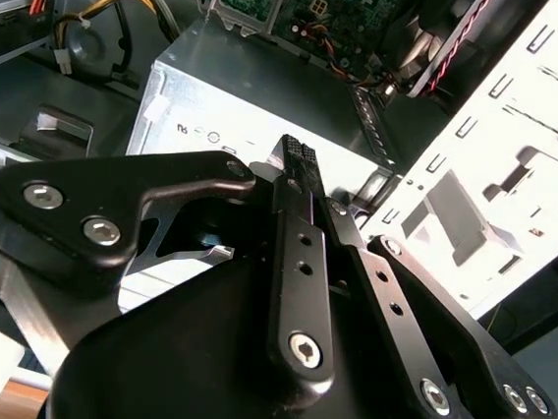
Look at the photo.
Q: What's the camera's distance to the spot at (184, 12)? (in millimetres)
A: Roughly 307 millimetres from the viewpoint.
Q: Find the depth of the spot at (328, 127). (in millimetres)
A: The camera is 225 millimetres from the spot at (328, 127).
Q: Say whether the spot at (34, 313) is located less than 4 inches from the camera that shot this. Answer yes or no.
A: Yes
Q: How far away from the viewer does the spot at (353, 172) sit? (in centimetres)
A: About 21.9 centimetres.
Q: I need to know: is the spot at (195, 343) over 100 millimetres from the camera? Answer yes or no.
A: No
